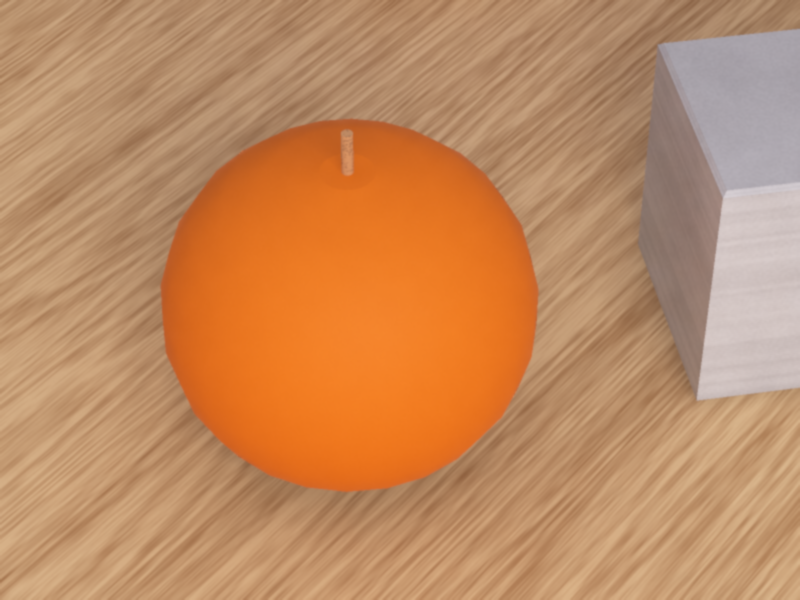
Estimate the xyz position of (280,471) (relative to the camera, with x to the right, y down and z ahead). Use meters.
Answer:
(-0.025, 0.036, 0.489)

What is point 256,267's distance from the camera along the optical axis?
46.8 cm

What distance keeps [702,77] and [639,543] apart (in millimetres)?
106

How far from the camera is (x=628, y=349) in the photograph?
547mm

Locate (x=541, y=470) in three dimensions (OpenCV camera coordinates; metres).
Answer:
(0.032, 0.038, 0.519)

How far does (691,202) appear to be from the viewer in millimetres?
517

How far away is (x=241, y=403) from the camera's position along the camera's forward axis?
18.68 inches

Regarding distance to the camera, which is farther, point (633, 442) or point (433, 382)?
point (633, 442)

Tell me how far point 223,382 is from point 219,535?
0.148ft

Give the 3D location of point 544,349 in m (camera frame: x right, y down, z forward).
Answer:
(0.034, 0.012, 0.547)

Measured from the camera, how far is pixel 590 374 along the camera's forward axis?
21.30 inches

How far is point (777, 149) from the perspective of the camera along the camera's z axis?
0.501m

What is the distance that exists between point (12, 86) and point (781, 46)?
0.213m

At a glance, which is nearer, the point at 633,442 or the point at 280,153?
the point at 280,153

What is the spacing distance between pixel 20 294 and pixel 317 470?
11.4 centimetres

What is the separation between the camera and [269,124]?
60.9cm

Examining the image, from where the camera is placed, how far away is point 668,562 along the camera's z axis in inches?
19.65

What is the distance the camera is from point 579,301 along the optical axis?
559 millimetres

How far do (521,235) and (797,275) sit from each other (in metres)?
0.065

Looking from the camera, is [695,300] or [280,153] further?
[695,300]

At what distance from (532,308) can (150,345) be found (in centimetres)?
10.5
